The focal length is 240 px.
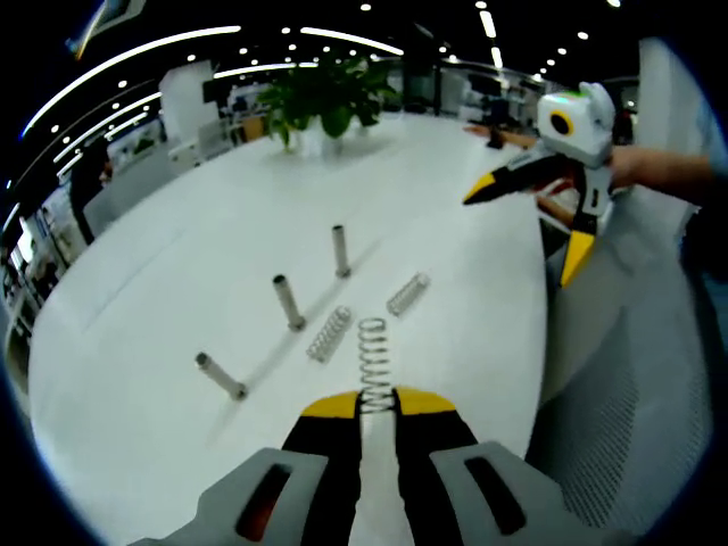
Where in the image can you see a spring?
(374, 357)

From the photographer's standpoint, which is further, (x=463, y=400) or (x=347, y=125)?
(x=347, y=125)

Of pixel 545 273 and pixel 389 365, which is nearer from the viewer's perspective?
pixel 389 365

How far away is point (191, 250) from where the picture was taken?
306 millimetres

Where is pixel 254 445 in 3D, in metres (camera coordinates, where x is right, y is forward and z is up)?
(-0.086, 0.132, -0.123)

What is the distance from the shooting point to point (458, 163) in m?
0.551

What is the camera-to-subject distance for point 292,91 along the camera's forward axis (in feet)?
1.440

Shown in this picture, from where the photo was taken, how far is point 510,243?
297 mm

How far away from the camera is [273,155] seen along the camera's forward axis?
66.7cm

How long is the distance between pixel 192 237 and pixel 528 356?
0.503 meters

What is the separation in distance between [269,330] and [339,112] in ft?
1.691

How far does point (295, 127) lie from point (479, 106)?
4756mm

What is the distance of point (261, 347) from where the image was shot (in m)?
0.194

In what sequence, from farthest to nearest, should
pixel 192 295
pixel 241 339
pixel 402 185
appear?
1. pixel 402 185
2. pixel 192 295
3. pixel 241 339

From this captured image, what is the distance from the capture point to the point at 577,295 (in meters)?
0.194

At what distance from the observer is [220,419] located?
5.62 inches

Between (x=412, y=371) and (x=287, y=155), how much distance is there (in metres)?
0.708

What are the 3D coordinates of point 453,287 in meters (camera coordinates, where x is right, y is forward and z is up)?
(0.086, 0.242, -0.009)
